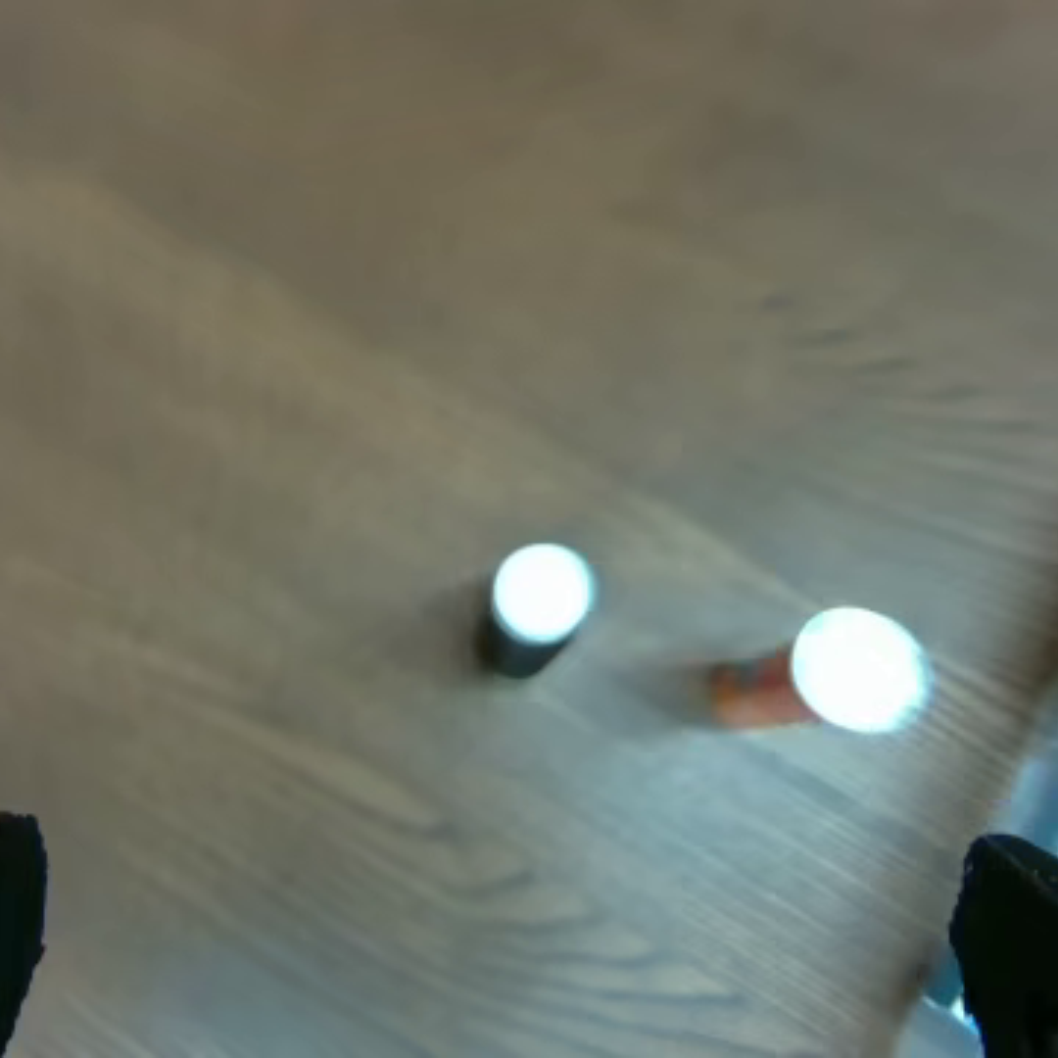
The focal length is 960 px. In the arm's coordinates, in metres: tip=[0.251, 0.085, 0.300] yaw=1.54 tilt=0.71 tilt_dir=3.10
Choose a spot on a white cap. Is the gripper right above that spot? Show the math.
White cap: pixel (862, 674)
Going straight down, the gripper lands at: (485, 799)
Error right in the image ≈ 0.107 m
Error up in the image ≈ 0.039 m
Image right, in the arm's axes = (cos(yaw), sin(yaw)) = (cos(1.54), sin(1.54)) = (0.031, 1.000)
Image up, in the arm's axes = (-sin(yaw), cos(yaw)) = (-1.000, 0.031)
Move = error right × image right + error up × image up = 0.107 × (0.031, 1.000) + 0.039 × (-1.000, 0.031) = (-0.036, 0.108) m
Target = tip + move = (0.251, 0.085) + (-0.036, 0.108) = (0.215, 0.193) m
Distance to move = √((-0.036)² + 0.108²) = 0.114 m
Lined up (within 0.02 m)? 0.114 ≥ 0.02, so no
